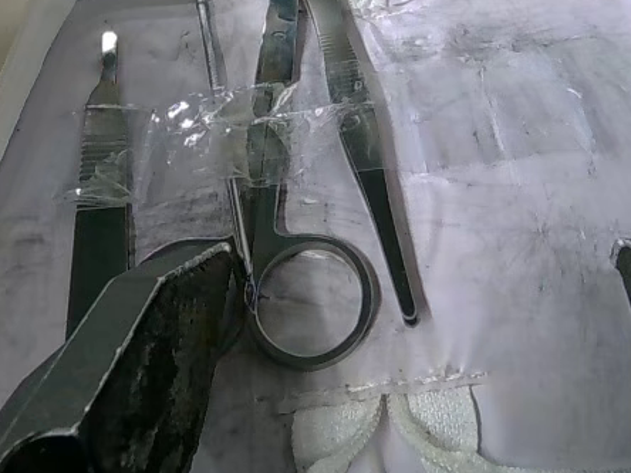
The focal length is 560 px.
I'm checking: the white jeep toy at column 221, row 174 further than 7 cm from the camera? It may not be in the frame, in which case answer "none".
none

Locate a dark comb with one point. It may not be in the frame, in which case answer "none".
none

Give an estimate of the distance between the surface at column 196, row 468 and the surface at column 400, row 340. Tell me briefly.
3.7 cm or so.

